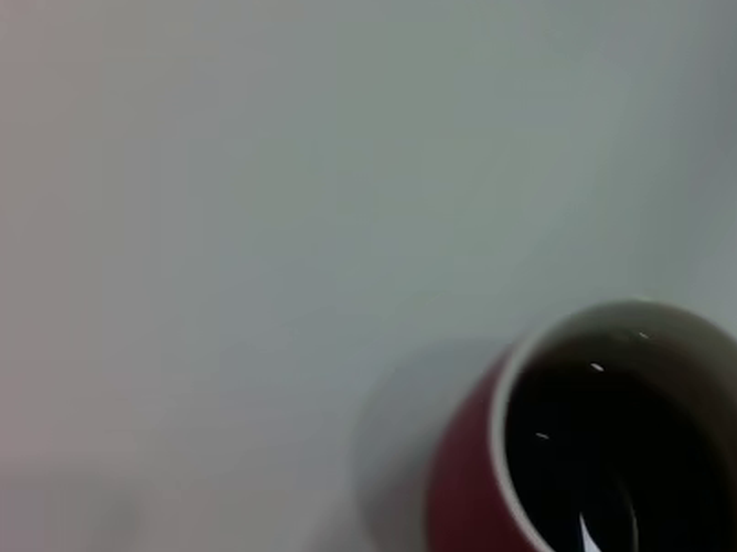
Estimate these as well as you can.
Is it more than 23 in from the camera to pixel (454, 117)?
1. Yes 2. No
2. No
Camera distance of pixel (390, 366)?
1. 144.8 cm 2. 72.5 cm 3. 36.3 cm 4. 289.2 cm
3. 36.3 cm
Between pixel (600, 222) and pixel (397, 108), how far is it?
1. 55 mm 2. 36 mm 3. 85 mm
3. 85 mm
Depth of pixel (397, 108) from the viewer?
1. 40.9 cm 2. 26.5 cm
1. 40.9 cm
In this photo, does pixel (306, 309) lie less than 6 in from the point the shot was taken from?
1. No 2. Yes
1. No
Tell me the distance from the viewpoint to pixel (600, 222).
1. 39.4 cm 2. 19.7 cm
1. 39.4 cm
